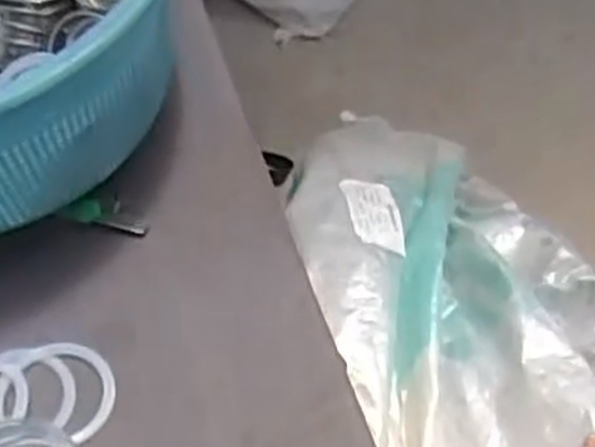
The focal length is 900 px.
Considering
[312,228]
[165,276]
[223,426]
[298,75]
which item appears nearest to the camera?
[223,426]

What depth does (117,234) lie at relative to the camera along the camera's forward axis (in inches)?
20.34

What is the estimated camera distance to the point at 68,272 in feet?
1.66

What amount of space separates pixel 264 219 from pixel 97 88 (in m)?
0.12

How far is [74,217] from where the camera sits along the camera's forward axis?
0.52m

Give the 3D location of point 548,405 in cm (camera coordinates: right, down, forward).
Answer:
(23.5, 17.0, 81.8)

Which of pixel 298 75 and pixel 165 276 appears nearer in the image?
pixel 165 276

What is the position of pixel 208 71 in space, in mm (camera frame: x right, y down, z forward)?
(-51, -89, 572)

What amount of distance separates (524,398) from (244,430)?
473 millimetres

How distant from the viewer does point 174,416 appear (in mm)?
446

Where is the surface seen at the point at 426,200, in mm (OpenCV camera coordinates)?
(141, -25, 987)

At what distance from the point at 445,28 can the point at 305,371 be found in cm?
115.4

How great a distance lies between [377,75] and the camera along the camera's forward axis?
1.48 metres

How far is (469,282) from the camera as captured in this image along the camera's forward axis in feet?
3.11

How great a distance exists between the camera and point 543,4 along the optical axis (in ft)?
5.00

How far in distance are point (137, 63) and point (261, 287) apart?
0.424 ft

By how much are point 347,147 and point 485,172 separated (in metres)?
0.35

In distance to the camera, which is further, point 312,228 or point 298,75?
point 298,75

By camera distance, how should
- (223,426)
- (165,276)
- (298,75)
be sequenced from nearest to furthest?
1. (223,426)
2. (165,276)
3. (298,75)

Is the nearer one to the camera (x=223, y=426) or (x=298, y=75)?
(x=223, y=426)

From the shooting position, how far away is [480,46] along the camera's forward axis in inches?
57.73

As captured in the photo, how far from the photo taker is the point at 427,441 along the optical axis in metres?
0.80

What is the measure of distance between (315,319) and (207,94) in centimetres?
16.5
